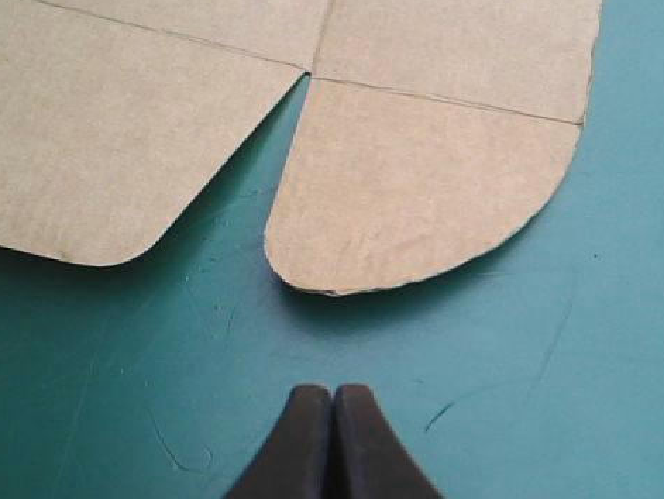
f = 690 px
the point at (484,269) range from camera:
20.9 centimeters
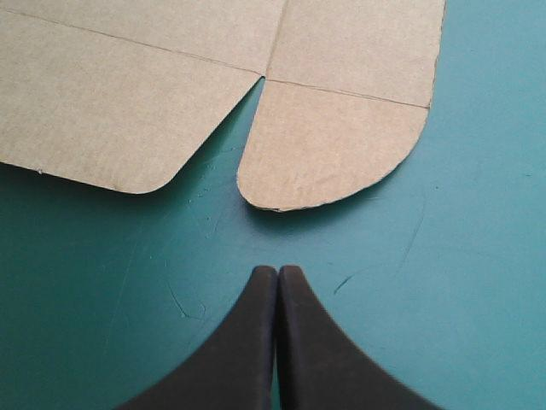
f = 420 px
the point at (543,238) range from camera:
19.6 centimeters
